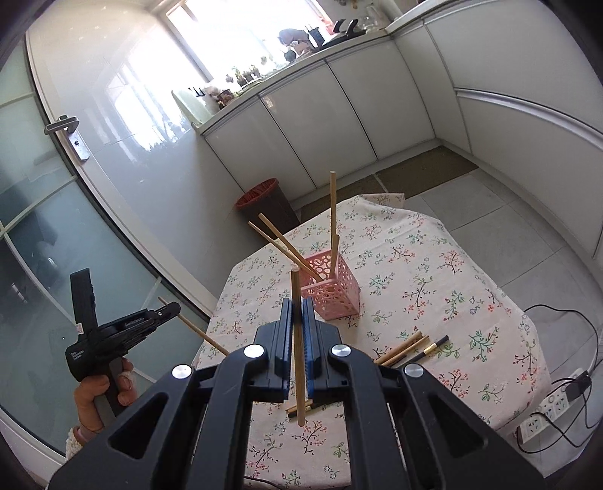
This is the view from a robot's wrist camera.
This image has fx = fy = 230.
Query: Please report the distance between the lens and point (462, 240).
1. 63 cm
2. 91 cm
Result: 1.
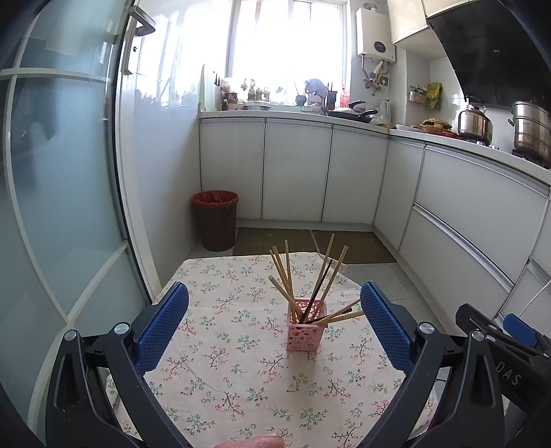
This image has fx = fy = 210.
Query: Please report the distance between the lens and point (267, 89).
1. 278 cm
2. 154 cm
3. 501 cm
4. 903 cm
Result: 2.
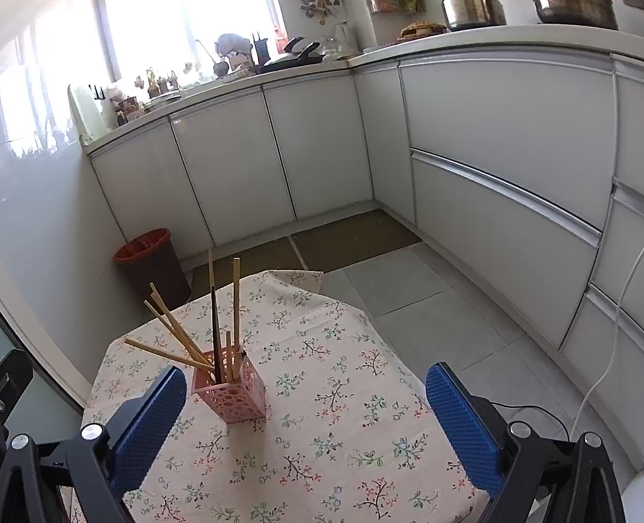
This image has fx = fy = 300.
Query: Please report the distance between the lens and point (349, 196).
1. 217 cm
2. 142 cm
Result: 2.
